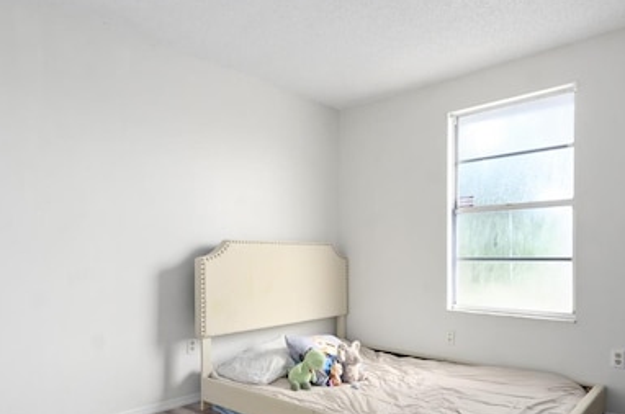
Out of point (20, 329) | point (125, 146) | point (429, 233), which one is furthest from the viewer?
point (429, 233)

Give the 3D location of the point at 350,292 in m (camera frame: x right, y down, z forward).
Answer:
(0.38, 0.84, 4.48)

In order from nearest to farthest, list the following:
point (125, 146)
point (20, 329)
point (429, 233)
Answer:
point (20, 329), point (125, 146), point (429, 233)

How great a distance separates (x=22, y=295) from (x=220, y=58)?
2.11 meters

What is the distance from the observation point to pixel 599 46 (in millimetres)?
3145

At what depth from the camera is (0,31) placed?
2.71 metres

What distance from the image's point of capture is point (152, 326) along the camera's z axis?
10.5 feet

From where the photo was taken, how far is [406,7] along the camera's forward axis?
2.85 m

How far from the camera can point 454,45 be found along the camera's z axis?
331 centimetres

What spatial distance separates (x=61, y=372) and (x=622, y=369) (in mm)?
3512

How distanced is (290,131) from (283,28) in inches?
48.2

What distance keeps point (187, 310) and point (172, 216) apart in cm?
69

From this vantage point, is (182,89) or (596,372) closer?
(596,372)

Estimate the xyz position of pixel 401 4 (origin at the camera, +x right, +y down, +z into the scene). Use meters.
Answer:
(0.53, -1.17, 2.82)

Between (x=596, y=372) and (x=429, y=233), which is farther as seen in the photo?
(x=429, y=233)

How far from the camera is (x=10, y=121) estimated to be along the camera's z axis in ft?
8.83

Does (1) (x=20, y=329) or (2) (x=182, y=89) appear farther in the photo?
(2) (x=182, y=89)

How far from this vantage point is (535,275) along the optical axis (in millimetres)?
3384

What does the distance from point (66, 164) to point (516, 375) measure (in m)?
3.23

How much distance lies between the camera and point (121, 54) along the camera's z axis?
320cm

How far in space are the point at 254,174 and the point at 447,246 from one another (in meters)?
1.71

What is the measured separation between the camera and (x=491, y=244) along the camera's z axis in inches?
144

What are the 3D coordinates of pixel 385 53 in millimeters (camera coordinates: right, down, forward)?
(534, -1098, 3459)
